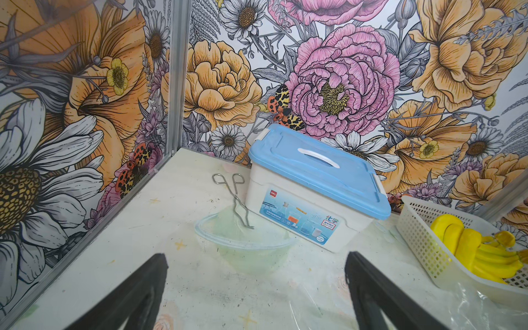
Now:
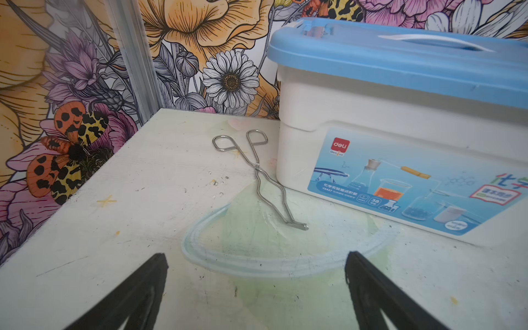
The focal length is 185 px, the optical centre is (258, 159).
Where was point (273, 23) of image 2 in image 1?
[258, 118]
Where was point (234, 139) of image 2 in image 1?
[224, 177]
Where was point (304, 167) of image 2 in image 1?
[258, 200]
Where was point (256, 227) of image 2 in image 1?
[230, 226]
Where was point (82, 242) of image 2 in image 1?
[146, 217]
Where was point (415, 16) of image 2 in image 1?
[330, 132]
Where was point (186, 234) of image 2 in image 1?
[196, 223]
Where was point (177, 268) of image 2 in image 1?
[191, 236]
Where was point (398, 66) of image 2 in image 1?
[288, 172]
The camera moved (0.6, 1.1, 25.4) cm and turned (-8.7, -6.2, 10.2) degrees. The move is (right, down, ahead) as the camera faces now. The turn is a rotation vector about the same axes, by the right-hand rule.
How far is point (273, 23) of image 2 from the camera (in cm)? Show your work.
Match in image 1: (258, 118)
Lens distortion: small, but non-square pixels can throw off triangulation
Depth ≈ 34.6 cm
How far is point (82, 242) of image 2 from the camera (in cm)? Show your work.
Match in image 1: (146, 217)
Lens distortion: small, but non-square pixels can throw off triangulation
Depth ≈ 19.8 cm
